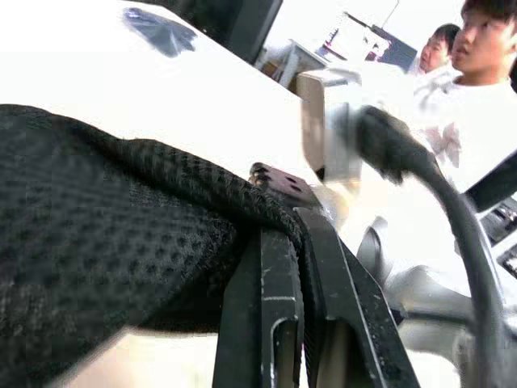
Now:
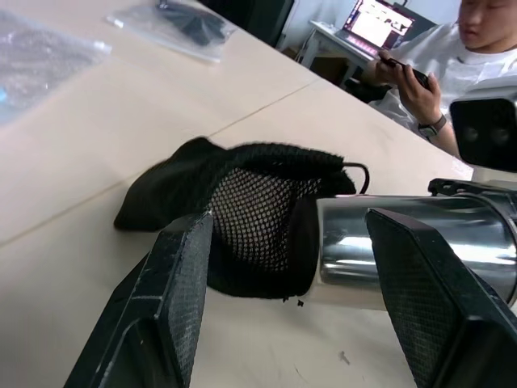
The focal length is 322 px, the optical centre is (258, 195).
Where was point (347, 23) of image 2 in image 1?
[327, 42]
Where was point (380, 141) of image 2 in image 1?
hidden
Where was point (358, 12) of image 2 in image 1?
[337, 31]
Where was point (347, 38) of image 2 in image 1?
[326, 55]
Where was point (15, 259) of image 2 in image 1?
out of view
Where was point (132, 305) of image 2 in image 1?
on the gripper
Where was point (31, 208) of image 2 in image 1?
out of view
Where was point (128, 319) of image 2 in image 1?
on the gripper
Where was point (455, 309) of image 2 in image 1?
on the gripper
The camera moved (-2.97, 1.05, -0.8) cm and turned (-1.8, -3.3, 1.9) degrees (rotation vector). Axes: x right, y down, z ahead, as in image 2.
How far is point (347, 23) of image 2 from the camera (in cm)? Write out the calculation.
Match in image 1: (327, 42)
Lens distortion: small
With the camera's turn undone = (327, 42) rotated by (1.8, 3.3, -1.9) degrees = (342, 25)
Disparity in x = 342 − 347 = -5 px, too small to triangulate
Depth by eye ≈ 152.9 cm
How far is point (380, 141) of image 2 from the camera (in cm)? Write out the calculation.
Match in image 1: hidden, so can't triangulate
Depth by eye ≈ 58.3 cm
